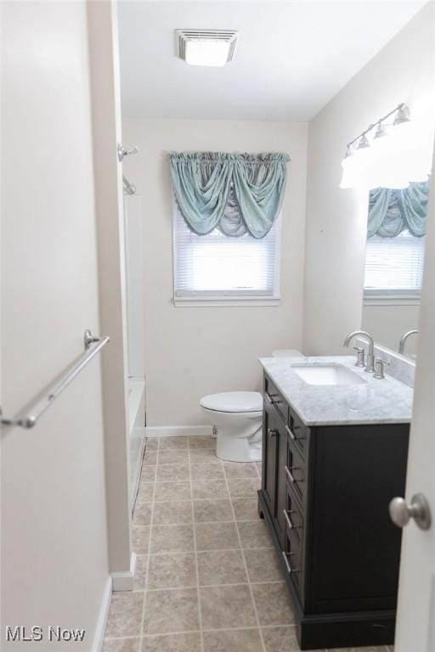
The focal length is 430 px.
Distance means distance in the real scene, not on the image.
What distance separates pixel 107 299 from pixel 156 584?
4.24 feet

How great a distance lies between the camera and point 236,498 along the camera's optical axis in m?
2.66

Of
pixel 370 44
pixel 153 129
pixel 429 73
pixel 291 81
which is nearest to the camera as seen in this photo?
pixel 429 73

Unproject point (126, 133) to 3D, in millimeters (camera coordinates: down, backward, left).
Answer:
(-1437, -3242, 682)

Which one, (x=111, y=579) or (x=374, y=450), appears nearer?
(x=374, y=450)

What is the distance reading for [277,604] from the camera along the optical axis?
1.83 m

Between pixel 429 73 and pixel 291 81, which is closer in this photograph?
pixel 429 73

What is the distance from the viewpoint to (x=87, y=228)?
1499 mm

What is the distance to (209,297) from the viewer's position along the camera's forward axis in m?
3.49

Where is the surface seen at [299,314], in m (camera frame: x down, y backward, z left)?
(-0.09, -3.60, -0.68)

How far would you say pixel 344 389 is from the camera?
187 centimetres

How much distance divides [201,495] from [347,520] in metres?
1.31

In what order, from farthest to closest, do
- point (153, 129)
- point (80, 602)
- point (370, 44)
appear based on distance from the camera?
point (153, 129) → point (370, 44) → point (80, 602)

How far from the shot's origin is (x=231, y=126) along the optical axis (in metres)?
3.31

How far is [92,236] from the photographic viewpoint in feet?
5.15

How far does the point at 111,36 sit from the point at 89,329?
3.41 ft

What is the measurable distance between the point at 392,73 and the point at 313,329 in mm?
1747

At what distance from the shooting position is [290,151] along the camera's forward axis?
3.38m

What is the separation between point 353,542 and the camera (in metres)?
1.58

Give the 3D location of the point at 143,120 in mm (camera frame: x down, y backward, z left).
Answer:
(-1533, -3244, 556)

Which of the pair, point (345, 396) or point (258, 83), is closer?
point (345, 396)

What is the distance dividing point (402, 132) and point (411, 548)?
5.55 feet

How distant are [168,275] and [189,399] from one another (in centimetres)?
103
